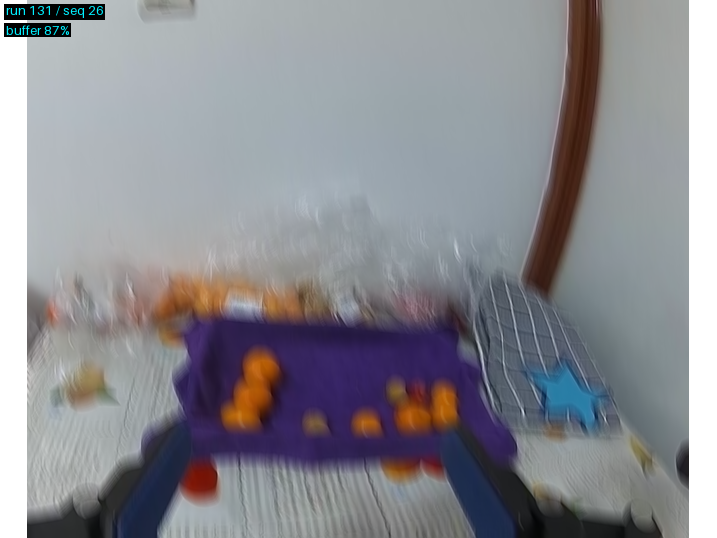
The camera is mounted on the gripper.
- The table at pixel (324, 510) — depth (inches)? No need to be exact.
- 11 in
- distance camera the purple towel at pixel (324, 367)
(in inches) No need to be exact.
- 18 in
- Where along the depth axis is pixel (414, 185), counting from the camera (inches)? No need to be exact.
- 26 in
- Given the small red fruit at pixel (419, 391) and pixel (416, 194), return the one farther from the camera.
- pixel (416, 194)
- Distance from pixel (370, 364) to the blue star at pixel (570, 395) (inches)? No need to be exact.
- 12 in
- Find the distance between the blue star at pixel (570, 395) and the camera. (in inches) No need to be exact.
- 18 in
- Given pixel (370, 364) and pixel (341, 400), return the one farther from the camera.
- pixel (370, 364)
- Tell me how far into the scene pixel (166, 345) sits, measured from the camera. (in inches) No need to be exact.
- 17 in
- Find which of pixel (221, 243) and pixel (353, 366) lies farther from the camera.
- pixel (221, 243)
